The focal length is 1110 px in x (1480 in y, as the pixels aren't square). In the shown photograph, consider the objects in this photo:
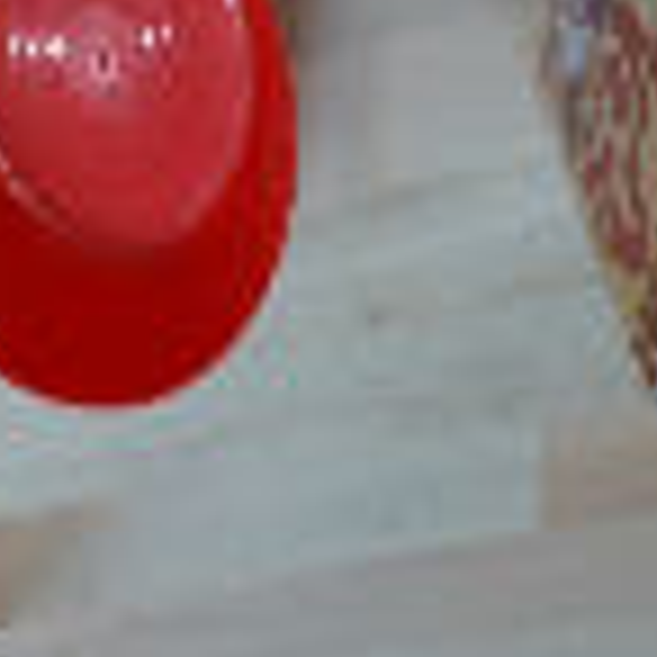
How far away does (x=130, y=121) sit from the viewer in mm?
323

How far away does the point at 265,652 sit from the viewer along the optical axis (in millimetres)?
403

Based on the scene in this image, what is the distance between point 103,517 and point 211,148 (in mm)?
112

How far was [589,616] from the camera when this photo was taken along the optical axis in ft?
1.317

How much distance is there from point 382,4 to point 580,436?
130 millimetres

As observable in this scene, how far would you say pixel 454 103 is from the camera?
1.099 feet

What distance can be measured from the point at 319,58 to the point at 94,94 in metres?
0.066

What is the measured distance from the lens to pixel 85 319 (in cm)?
32.2

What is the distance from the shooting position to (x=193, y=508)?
1.245 feet

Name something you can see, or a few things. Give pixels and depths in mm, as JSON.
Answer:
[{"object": "flat red bowl", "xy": [94, 112], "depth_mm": 322}]

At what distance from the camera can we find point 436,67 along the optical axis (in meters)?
0.331

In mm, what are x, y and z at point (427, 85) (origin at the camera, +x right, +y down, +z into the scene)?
(30, -54, 333)

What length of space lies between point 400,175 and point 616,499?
0.117 metres

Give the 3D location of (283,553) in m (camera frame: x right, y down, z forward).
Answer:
(-0.016, 0.059, 0.388)

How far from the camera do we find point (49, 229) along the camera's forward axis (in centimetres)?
33.0

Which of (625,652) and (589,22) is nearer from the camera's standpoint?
(589,22)

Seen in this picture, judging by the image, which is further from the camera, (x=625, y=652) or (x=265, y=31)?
(x=625, y=652)
